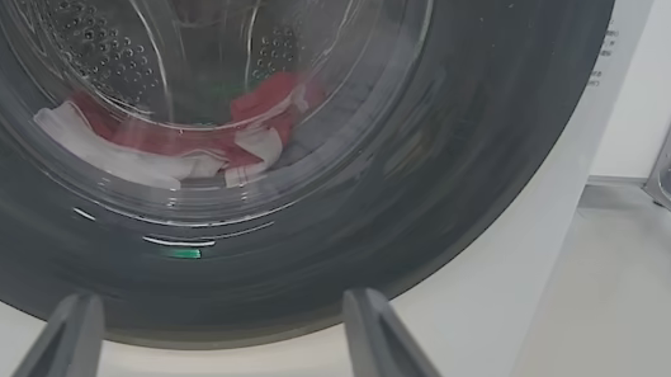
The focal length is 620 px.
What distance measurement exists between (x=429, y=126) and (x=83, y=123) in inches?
8.53

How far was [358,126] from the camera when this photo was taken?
404 millimetres

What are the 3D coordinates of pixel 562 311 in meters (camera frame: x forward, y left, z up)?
(0.973, -0.333, -0.184)

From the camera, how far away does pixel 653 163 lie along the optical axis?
3.879 feet

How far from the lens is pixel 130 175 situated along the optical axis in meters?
0.40

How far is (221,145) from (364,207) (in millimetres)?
105

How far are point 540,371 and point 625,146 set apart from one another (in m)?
0.51

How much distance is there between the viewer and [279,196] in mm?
408

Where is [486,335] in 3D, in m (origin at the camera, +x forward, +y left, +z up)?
(0.510, -0.119, -0.117)

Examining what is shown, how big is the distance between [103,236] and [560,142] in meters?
0.30

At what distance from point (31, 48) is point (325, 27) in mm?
182

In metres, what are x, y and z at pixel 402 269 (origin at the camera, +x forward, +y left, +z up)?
(0.404, -0.043, -0.052)

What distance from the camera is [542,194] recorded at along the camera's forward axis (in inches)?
17.81

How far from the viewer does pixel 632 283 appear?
1.11 meters

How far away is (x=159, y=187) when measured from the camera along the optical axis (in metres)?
0.40

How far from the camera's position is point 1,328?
425 millimetres

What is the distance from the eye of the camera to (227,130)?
16.38 inches
